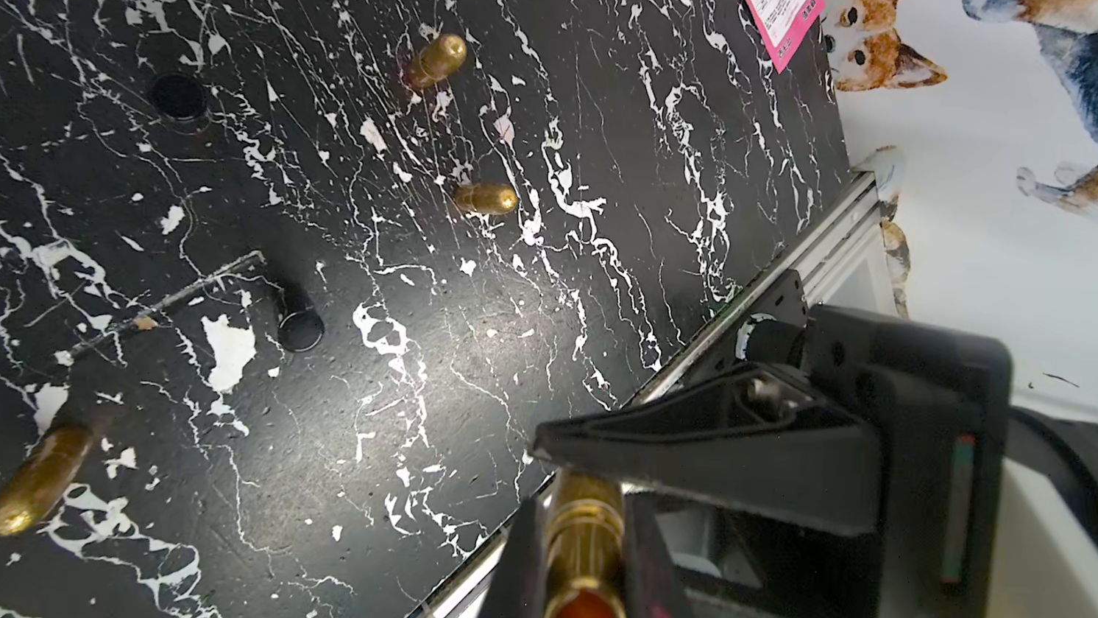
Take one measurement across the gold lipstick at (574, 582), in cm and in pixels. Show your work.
Actual size ≈ 1.0 cm
Edge pixels: (547, 582), (616, 583)
Size in the image = √((616 − 547)² + (583 − 582)²) = 69 px
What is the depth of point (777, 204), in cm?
55.4
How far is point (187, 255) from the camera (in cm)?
26.9
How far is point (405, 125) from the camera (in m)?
0.327
